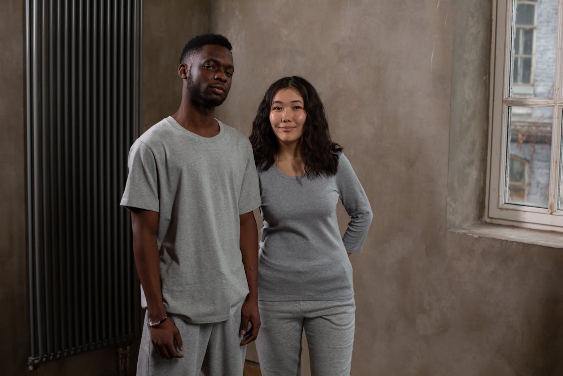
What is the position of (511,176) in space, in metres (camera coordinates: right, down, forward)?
(1.02, -0.05, 2.46)

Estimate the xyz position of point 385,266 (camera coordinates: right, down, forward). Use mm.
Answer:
(499, 375, 2652)

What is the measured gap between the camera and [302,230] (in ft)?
5.83

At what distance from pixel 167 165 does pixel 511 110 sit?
5.41 ft

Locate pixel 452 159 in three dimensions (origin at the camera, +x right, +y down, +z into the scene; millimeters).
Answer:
(747, -126, 2424)

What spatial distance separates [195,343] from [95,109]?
1640 millimetres

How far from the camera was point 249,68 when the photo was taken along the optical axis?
3.19m

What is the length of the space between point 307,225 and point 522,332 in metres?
1.07

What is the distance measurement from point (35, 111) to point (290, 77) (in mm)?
1348

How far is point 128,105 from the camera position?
2.90 m

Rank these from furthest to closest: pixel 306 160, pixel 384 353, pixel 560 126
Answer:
1. pixel 384 353
2. pixel 560 126
3. pixel 306 160

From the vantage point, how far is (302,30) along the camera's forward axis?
292 centimetres

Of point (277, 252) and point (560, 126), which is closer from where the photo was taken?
point (277, 252)

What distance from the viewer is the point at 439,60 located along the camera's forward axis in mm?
2418

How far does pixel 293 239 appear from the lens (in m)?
1.79

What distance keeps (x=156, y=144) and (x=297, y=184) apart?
51 cm

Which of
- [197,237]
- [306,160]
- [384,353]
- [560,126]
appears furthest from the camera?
[384,353]

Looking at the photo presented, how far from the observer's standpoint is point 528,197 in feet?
7.92

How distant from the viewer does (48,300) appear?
2639mm

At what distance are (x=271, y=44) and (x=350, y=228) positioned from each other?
1.43 m

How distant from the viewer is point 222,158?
1583mm

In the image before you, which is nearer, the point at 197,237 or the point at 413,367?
the point at 197,237

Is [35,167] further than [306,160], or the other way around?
[35,167]
